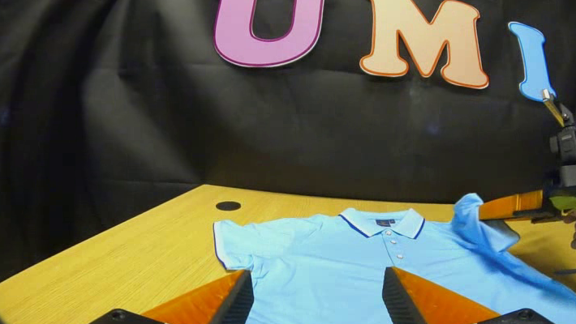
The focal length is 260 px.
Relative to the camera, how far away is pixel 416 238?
1.229 ft

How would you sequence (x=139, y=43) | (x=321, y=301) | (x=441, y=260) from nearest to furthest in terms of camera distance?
1. (x=321, y=301)
2. (x=441, y=260)
3. (x=139, y=43)

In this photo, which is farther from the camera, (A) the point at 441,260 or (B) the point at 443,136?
(B) the point at 443,136

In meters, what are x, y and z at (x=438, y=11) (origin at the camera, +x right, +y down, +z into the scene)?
(0.359, -0.436, 0.465)

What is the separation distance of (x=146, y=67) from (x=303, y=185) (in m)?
0.579

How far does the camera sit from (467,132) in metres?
0.514

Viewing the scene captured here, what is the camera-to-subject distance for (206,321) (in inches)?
3.49

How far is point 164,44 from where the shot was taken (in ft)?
1.968

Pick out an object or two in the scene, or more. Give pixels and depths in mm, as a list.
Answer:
- wooden desk [127,265]: 273 mm
- polo shirt [322,289]: 259 mm

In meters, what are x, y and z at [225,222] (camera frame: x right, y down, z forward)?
(-0.109, 0.116, 0.428)

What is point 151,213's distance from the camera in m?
0.459

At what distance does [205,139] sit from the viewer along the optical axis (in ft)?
2.093

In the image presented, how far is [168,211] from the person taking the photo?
18.93 inches

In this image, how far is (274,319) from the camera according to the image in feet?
0.687

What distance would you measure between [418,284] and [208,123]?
23.99 inches

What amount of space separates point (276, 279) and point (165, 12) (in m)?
0.803

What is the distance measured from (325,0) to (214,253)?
0.646 meters

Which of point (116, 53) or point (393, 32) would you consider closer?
point (393, 32)
